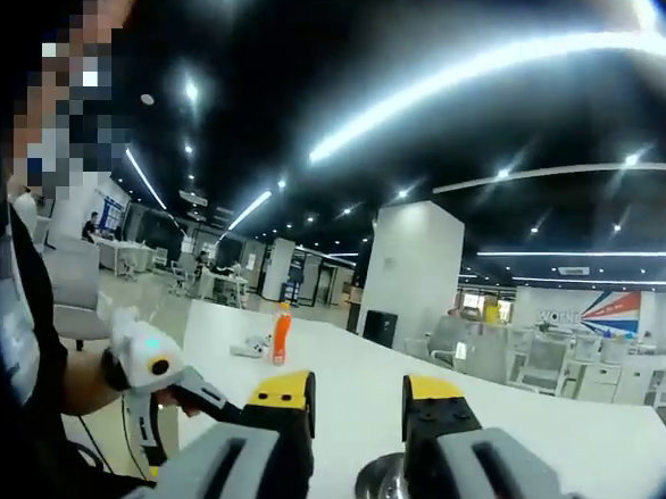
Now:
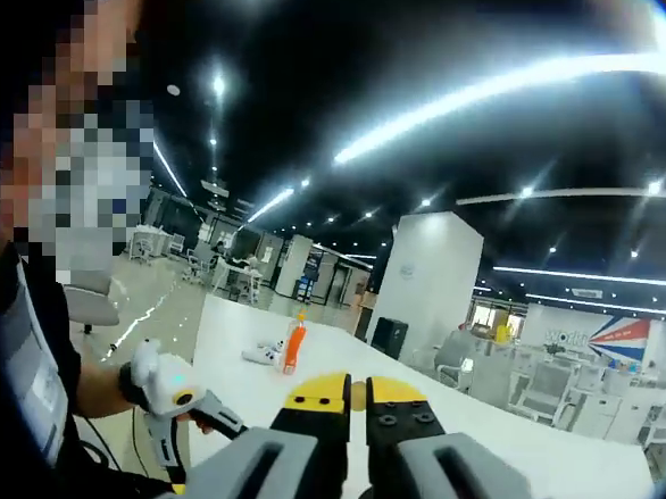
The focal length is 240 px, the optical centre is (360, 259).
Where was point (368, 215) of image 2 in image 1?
[347, 211]
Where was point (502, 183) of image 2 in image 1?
[479, 168]
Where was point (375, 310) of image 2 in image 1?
[363, 304]
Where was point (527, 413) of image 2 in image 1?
[530, 388]
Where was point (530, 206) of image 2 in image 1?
[507, 188]
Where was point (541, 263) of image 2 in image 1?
[524, 245]
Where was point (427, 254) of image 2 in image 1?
[410, 244]
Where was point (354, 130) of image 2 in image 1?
[327, 126]
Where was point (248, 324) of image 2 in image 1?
[235, 323]
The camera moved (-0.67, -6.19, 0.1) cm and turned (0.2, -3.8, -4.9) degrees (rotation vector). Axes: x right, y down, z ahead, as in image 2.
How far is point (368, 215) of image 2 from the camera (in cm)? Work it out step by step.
Match in image 1: (347, 211)
Lens distortion: small
Without the rotation = (347, 211) rotated by (-0.2, 3.8, 4.9) degrees = (367, 212)
Disparity in y = 212 − 215 = -3 px, too small to triangulate
Depth ≈ 457.7 cm
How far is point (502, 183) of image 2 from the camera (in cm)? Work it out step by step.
Match in image 1: (479, 168)
Lens distortion: too large to triangulate
Depth ≈ 246.3 cm
